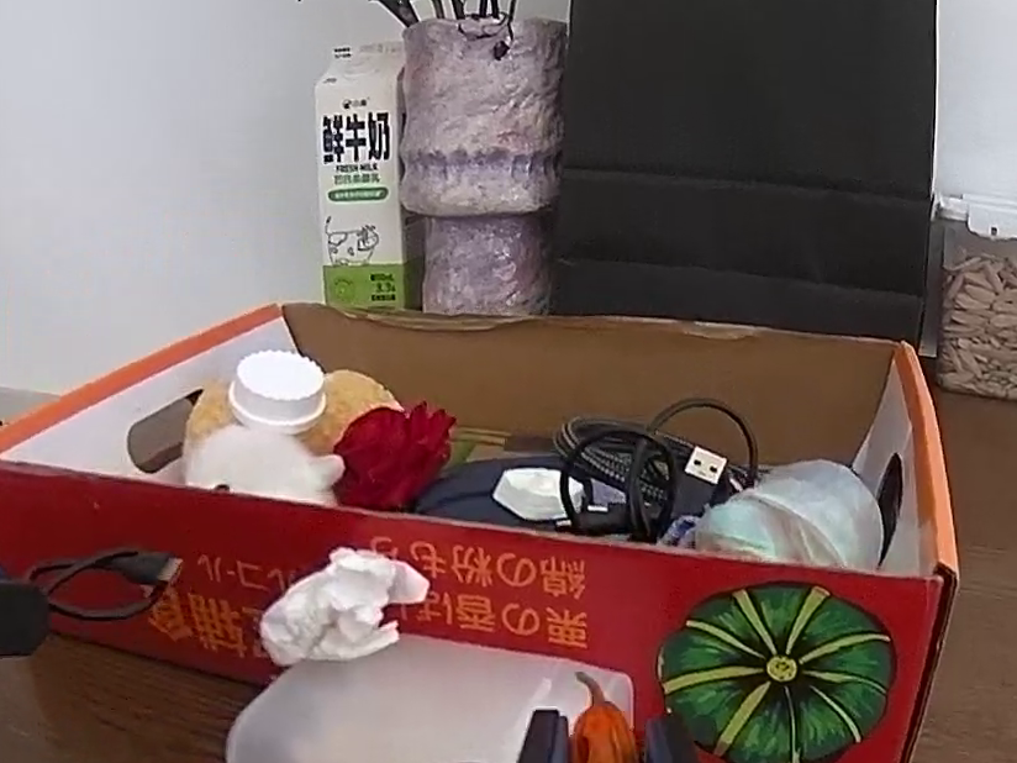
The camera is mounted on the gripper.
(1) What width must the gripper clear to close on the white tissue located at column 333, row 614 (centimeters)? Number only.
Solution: 2.5
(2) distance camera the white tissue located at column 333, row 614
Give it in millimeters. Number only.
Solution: 211
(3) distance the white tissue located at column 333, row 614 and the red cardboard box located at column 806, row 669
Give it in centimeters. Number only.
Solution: 11.6
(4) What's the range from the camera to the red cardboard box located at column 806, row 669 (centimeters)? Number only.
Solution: 22.2
